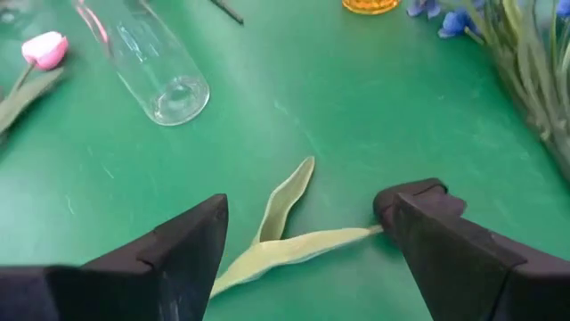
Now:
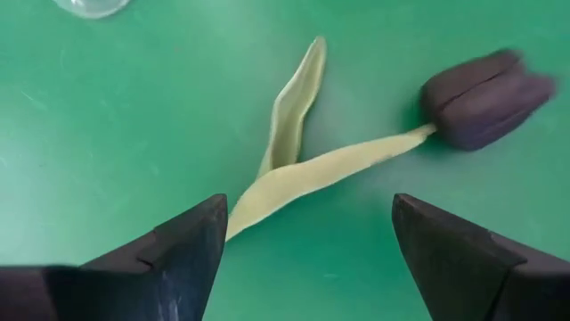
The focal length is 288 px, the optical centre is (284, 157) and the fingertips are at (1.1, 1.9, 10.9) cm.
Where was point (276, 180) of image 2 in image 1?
[262, 250]
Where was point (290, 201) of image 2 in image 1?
[273, 267]
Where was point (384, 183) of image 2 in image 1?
[348, 267]
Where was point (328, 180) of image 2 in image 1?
[299, 253]
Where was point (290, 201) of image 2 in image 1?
[273, 266]
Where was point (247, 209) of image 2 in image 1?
[238, 268]
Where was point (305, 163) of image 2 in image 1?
[286, 240]
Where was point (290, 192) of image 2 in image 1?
[273, 259]
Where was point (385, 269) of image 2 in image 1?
out of view
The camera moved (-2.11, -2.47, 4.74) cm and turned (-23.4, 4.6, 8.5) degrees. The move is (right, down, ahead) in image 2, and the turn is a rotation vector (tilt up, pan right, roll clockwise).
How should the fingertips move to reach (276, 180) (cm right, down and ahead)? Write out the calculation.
Same point in image 1: (262, 250)
Lens distortion: small
Without the rotation = (262, 250) rotated by (23.4, -4.6, -8.5) degrees = (245, 134)
Disparity in y = 134 − 180 = -46 px
Pixels from centre = 134 − 157 = -23 px
Depth = (focal length × move down − pixels from centre × move ahead) / disparity = (288 × (-2.47) − (-23) × 4.74) / (-46) = (-711.36 − (-109.02)) / (-46) = -602.34 / (-46) = 13.1 cm
Right of the camera = (x − centre x) × depth / focal length = (276 − 284) × 13.1 / 288 = -0.4 cm
Down from the camera = (y − centre y) × depth / focal length = (180 − 157) × 13.1 / 288 = 1.0 cm
From the fingertips = (right, down, depth) − fingertips = (-0.4, 1.0, 13.1) − (1.1, 1.9, 10.9) = (-1.5, -0.9, 2.2) cm
If I closed now, would that point be between the fingertips? no
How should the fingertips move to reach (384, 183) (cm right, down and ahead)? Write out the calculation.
Same point in image 1: (348, 267)
Lens distortion: small
Without the rotation = (348, 267) rotated by (23.4, -4.6, -8.5) degrees = (327, 136)
Disparity in x = 327 − 384 = -57 px
Pixels from centre = 327 − 284 = 43 px
Depth = (focal length × move right − pixels from centre × move ahead) / disparity = (288 × (-2.11) − 43 × 4.74) / (-57) = (-607.68 − 203.82) / (-57) = -811.5 / (-57) = 14.2 cm
Right of the camera = (x − centre x) × depth / focal length = (384 − 284) × 14.2 / 288 = 4.9 cm
Down from the camera = (y − centre y) × depth / focal length = (183 − 157) × 14.2 / 288 = 1.3 cm
From the fingertips = (right, down, depth) − fingertips = (4.9, 1.3, 14.2) − (1.1, 1.9, 10.9) = (3.8, -0.6, 3.3) cm
If I closed now, would that point be between the fingertips? no
